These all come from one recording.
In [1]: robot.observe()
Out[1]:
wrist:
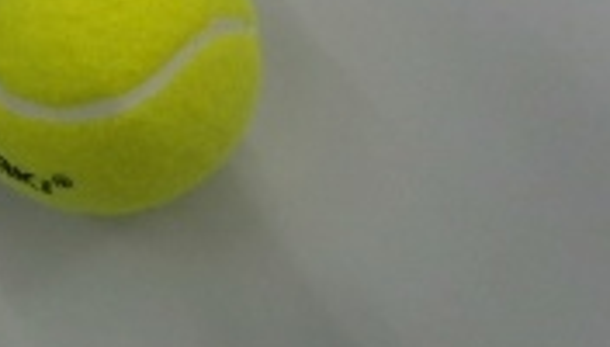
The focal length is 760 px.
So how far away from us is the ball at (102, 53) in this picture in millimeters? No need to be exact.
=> 129
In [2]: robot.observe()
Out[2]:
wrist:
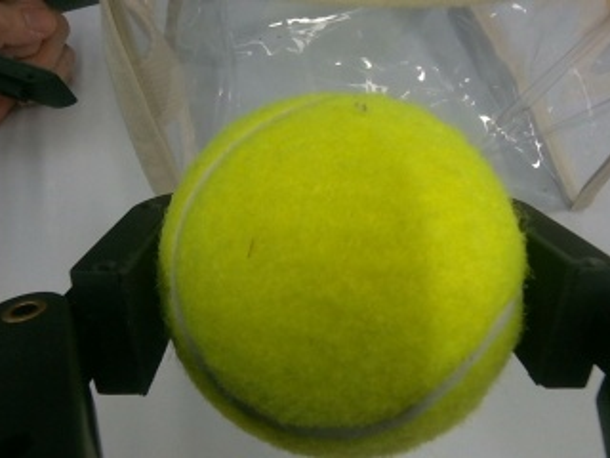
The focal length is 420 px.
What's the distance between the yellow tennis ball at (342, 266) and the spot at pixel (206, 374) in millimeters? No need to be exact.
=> 31
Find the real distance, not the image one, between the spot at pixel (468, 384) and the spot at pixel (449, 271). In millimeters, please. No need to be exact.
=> 19
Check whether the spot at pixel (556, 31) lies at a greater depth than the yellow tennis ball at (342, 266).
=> Yes.
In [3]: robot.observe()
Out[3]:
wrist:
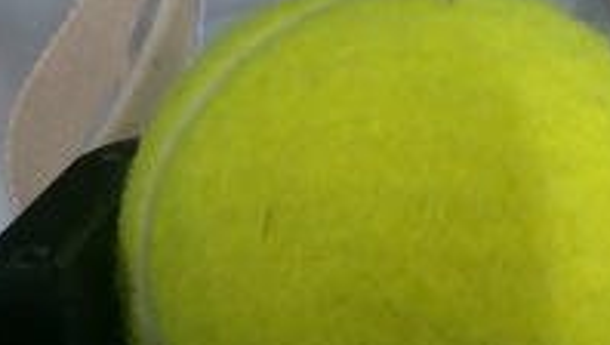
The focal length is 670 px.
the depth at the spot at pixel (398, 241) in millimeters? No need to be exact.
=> 65
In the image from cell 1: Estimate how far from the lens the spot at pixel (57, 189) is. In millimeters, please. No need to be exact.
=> 143
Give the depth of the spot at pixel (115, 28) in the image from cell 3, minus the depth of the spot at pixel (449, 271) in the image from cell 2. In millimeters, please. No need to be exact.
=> 95
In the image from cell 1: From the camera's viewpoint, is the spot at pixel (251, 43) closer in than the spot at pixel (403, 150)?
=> Yes.
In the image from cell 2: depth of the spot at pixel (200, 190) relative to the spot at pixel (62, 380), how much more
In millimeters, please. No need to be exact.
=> 20
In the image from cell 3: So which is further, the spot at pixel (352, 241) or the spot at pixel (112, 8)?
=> spot at pixel (112, 8)
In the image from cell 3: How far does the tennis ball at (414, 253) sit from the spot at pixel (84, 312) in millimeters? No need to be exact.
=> 37
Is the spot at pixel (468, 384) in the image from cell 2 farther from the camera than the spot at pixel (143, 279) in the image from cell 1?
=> No.
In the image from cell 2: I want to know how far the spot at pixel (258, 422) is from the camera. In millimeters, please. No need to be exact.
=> 70
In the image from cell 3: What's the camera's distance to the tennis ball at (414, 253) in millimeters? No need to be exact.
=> 65
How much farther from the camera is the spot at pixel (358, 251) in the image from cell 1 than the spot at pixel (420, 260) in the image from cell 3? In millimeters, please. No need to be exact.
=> 118
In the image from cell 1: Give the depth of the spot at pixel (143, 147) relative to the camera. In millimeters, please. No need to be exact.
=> 138
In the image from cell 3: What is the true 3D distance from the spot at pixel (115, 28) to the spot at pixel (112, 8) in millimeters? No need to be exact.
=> 5
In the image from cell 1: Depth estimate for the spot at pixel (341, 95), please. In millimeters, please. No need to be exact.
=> 200
